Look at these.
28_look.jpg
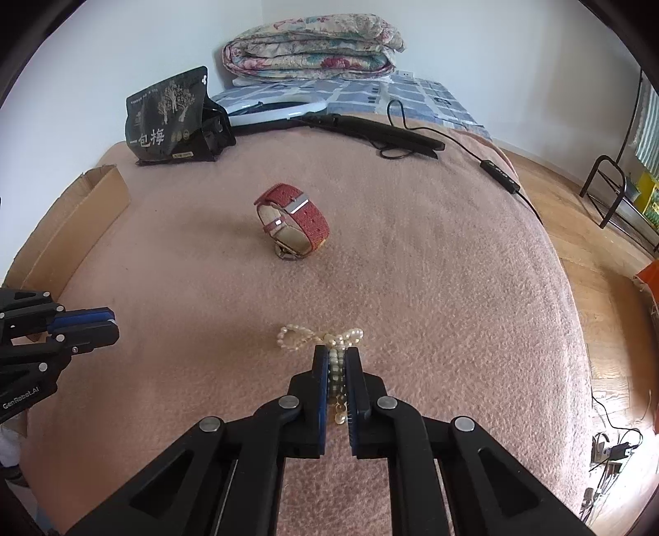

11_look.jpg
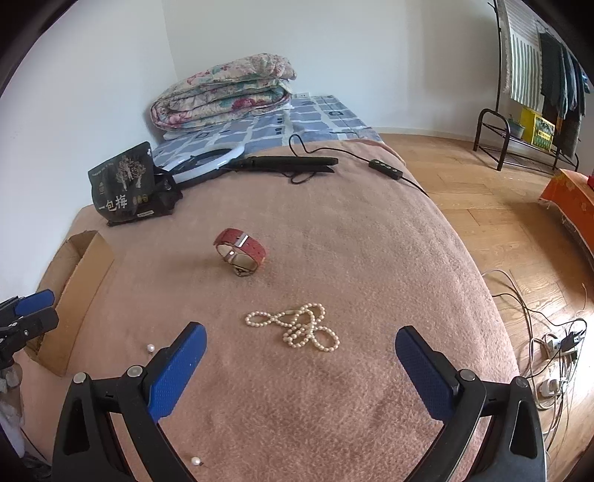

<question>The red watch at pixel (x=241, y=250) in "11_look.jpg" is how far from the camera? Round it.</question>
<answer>Estimated at 23 centimetres.</answer>
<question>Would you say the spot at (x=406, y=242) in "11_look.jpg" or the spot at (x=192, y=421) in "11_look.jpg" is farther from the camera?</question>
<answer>The spot at (x=406, y=242) in "11_look.jpg".</answer>
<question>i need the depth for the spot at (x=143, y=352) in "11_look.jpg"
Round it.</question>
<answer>Roughly 20 centimetres.</answer>
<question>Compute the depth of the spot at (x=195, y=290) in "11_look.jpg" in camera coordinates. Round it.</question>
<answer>Estimated at 25 centimetres.</answer>
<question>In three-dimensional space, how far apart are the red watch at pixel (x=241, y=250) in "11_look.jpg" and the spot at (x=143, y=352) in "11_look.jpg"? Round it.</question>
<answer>Somewhere around 17 centimetres.</answer>
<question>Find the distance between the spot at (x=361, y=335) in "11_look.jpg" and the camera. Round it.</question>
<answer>I'd say 20 centimetres.</answer>
